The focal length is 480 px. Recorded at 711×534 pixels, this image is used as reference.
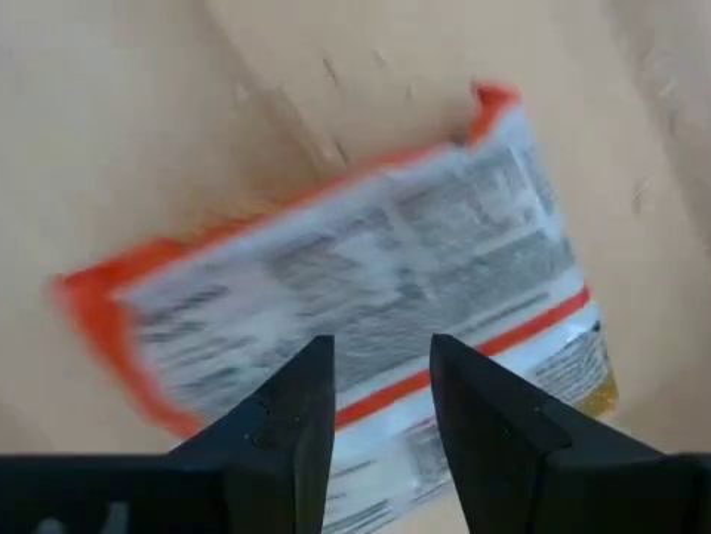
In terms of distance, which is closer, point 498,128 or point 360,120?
point 498,128

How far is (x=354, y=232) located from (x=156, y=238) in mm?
63

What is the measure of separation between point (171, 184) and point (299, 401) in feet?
0.300

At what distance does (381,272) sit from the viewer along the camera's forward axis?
0.120 meters

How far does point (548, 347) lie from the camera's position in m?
0.135

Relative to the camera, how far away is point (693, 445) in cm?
19.7

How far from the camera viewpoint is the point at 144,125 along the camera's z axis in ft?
0.437

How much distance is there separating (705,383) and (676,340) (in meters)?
0.026

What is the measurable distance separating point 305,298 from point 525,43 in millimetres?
105

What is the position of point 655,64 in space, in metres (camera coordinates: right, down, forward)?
(0.099, -0.067, 0.159)

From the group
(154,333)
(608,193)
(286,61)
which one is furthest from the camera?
(608,193)

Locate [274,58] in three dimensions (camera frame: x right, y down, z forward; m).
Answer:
(-0.023, -0.059, 0.136)

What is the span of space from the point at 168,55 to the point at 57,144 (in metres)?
0.039

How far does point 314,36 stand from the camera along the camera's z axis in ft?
0.450

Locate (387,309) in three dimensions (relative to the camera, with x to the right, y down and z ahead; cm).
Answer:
(0.8, 1.1, 12.2)

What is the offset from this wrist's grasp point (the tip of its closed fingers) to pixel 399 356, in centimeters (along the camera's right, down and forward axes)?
(0.3, 0.4, 1.6)

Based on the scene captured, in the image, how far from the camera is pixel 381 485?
133 millimetres

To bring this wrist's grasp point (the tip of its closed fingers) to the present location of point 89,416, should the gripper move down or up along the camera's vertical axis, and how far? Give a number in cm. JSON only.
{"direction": "down", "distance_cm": 2.7}

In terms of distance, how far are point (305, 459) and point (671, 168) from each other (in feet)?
0.549

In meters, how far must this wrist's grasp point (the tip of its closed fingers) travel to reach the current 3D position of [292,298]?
0.027

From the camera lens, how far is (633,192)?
0.549ft

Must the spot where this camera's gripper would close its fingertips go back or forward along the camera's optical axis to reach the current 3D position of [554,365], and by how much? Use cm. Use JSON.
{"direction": "forward", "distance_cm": 2.8}

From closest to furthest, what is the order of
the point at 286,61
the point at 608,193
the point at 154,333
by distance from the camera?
the point at 154,333
the point at 286,61
the point at 608,193

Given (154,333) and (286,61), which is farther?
(286,61)

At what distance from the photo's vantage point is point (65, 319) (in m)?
0.139

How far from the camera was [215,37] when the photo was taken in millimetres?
132
